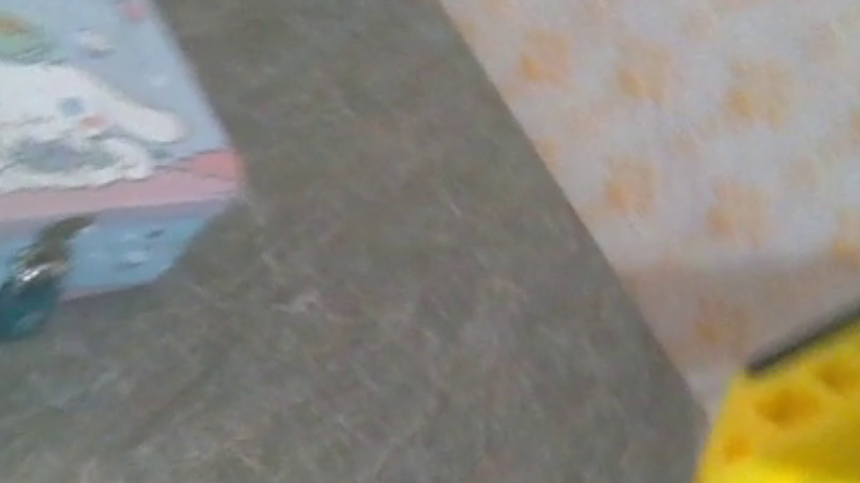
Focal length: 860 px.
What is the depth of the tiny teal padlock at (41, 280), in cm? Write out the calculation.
Actual size ≈ 2.0 cm
Edges: (16, 264), (60, 292)
Size in pixels = √((60 - 16)² + (292 - 264)²) = 52 px
Depth = focal length × actual size / size in pixels = 860 × 2.0 / 52 = 33.1 cm
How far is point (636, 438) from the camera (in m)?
0.612
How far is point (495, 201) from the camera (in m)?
0.649
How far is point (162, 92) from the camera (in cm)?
35.5
